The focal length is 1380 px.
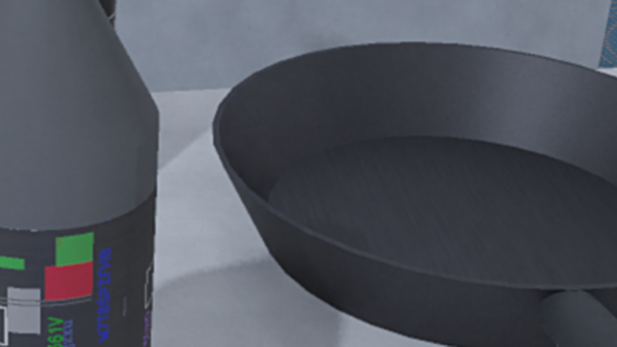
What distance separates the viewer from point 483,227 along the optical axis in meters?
0.630

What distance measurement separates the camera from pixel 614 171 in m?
0.682

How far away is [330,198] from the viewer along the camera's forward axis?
25.28 inches

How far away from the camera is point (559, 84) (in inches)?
27.79

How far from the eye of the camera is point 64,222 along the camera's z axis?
372 millimetres

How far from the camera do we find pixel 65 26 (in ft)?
1.199

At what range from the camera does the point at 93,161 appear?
368 mm

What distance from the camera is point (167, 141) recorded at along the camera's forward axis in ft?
2.263
